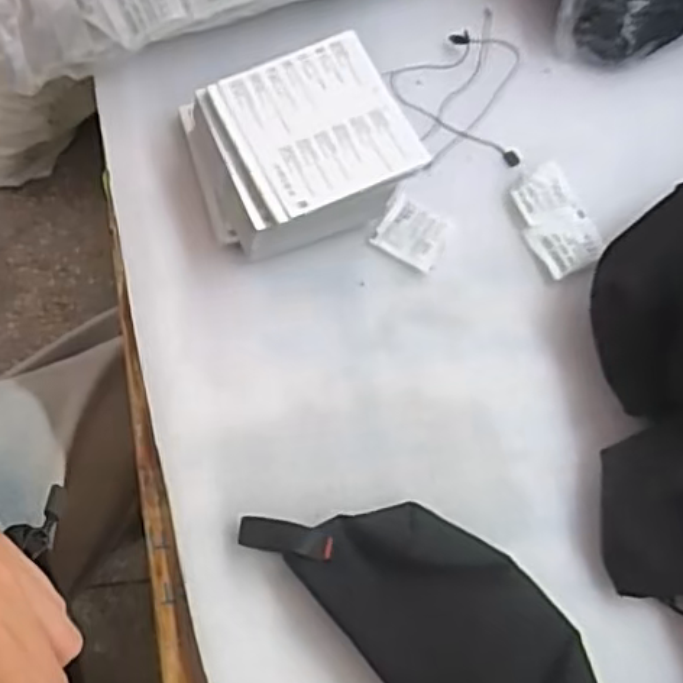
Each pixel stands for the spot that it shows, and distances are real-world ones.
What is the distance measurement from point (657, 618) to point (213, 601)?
246 mm

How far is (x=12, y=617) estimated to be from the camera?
26.2 cm

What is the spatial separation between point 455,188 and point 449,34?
0.12 meters

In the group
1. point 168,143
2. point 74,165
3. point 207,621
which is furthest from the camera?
point 74,165

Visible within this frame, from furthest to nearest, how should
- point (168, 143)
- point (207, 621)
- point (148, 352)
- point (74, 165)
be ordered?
point (74, 165)
point (168, 143)
point (148, 352)
point (207, 621)

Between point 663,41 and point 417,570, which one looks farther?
point 663,41

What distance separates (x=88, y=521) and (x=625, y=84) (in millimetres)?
464

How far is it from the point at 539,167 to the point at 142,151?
0.836 ft

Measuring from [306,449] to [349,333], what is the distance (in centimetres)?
8.0

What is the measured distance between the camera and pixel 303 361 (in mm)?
509

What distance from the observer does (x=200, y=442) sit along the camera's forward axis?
475mm

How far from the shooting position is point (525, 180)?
1.917 feet

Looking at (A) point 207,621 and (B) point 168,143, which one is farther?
(B) point 168,143

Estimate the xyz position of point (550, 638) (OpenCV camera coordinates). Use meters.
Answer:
(0.105, 0.156, 0.443)

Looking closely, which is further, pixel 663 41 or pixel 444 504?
pixel 663 41

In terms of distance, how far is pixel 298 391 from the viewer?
1.645 feet

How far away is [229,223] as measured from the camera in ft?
1.74

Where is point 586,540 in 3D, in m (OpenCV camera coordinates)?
(0.135, 0.117, 0.502)

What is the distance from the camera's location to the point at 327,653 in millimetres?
443

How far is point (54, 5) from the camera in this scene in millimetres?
527

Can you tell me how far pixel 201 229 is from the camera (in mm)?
531

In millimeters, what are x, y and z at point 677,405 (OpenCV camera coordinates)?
(176, 40, 497)

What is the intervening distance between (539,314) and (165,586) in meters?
0.28
